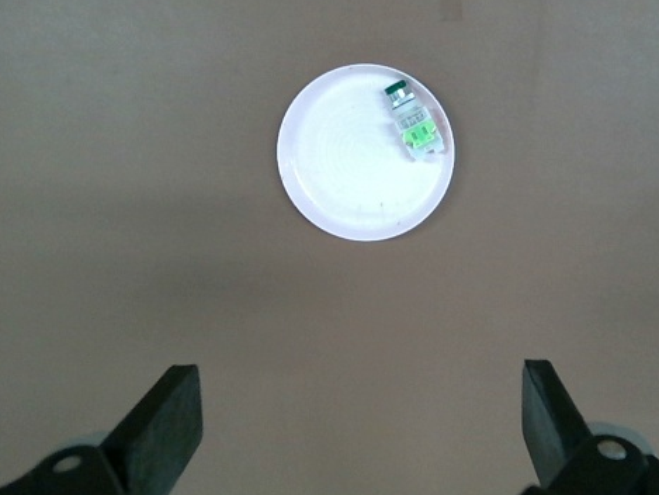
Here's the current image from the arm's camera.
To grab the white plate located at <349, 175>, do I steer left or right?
left
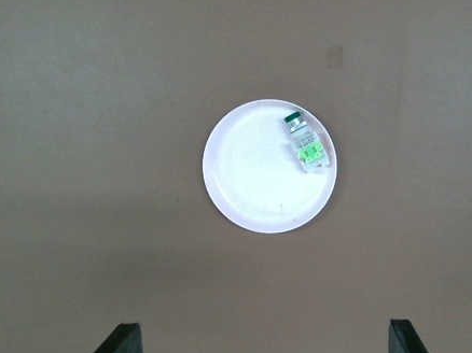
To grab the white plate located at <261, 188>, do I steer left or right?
left
